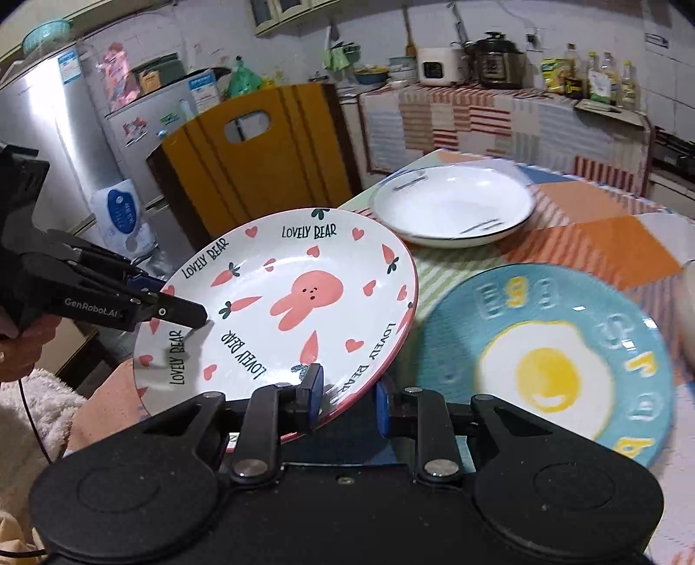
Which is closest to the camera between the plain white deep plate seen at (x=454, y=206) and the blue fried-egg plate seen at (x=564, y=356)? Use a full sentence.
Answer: In the depth comparison of the plain white deep plate seen at (x=454, y=206) and the blue fried-egg plate seen at (x=564, y=356), the closer one is the blue fried-egg plate.
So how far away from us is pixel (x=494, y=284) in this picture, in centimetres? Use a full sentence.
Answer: The range from the camera to pixel (x=494, y=284) is 25 centimetres.
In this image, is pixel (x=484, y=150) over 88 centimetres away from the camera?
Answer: Yes.
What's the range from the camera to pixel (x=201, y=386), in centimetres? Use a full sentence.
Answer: The camera is separated from pixel (x=201, y=386) by 18 centimetres.
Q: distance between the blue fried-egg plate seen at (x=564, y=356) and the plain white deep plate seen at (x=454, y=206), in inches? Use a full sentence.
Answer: The segment joining the blue fried-egg plate seen at (x=564, y=356) and the plain white deep plate seen at (x=454, y=206) has a length of 10 inches.
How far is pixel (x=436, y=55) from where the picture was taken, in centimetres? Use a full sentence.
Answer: In camera coordinates, pixel (x=436, y=55) has a depth of 115 centimetres.
